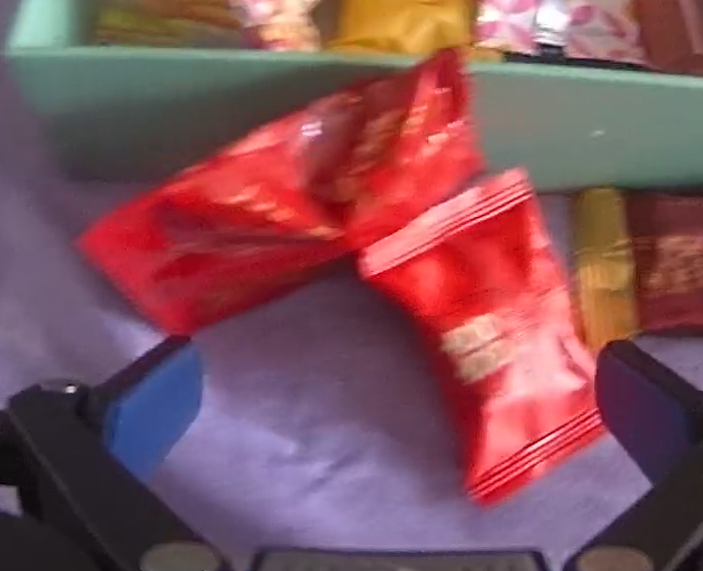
**Question:** I'd like to know which is nearer the camera: point (328, 41) or point (165, 466).
**Answer:** Point (165, 466) sits closer.

**Question:** Point (36, 80) or point (500, 51): which one is farther away from the camera?
**Answer:** The farther one is point (500, 51).

**Question:** Pick the farther one: point (592, 213) or point (237, 20).
**Answer:** That would be point (592, 213).

**Question:** Is point (248, 131) nearer than 40 cm to the camera or not? (yes/no)
**Answer:** Yes

